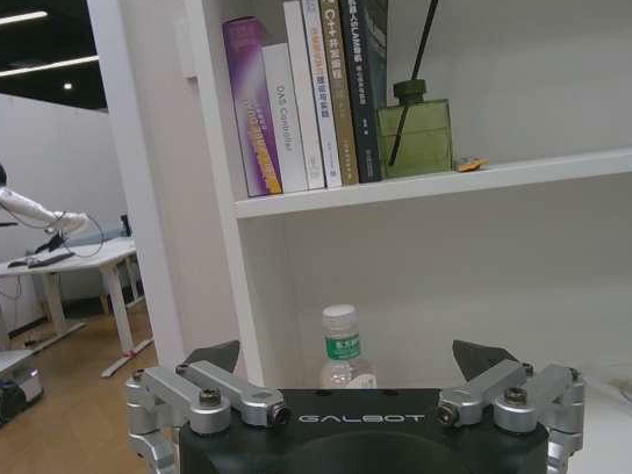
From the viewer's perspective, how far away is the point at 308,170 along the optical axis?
21.17 inches

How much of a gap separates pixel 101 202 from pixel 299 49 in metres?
5.301

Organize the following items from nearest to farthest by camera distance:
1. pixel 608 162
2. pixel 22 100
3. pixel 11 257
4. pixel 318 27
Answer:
pixel 608 162, pixel 318 27, pixel 11 257, pixel 22 100

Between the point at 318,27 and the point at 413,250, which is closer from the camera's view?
the point at 318,27

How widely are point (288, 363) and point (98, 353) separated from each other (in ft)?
10.267

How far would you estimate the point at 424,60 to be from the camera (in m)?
0.675

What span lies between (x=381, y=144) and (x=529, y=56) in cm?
29.9

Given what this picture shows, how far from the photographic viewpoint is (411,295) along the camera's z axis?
0.735 m

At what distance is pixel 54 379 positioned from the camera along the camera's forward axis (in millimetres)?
2973

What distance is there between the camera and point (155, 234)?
30.53 inches

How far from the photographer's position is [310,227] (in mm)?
737

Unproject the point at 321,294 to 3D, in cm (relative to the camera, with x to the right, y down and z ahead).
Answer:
(0.9, 9.5, 75.3)

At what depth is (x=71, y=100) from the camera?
19.665 ft

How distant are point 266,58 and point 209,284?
0.407 m

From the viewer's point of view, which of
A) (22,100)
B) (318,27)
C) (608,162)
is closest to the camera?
(608,162)

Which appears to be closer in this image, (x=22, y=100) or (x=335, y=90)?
(x=335, y=90)

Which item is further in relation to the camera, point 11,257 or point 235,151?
point 11,257

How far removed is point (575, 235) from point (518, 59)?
27.6cm

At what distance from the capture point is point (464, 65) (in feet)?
2.200

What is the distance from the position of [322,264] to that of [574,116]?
0.438 meters

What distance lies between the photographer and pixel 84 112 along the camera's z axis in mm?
5137

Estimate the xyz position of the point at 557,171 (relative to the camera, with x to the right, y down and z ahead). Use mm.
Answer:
(242, -66, 454)

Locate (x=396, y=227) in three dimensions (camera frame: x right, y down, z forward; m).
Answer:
(0.127, -0.015, 0.720)
